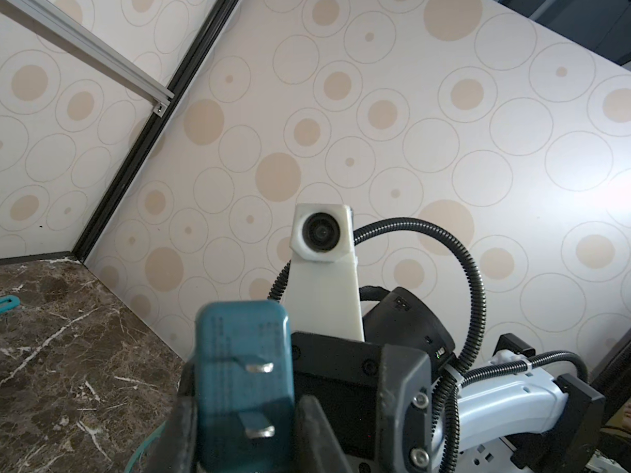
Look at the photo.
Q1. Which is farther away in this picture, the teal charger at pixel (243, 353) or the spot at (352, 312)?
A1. The spot at (352, 312).

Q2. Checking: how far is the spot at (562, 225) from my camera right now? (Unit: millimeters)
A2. 763mm.

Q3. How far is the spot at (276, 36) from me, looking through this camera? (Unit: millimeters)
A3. 766mm.

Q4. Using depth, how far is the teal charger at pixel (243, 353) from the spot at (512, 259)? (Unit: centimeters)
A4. 77.8cm.

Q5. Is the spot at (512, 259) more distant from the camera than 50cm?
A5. Yes.

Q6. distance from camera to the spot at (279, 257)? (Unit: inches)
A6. 31.1in.

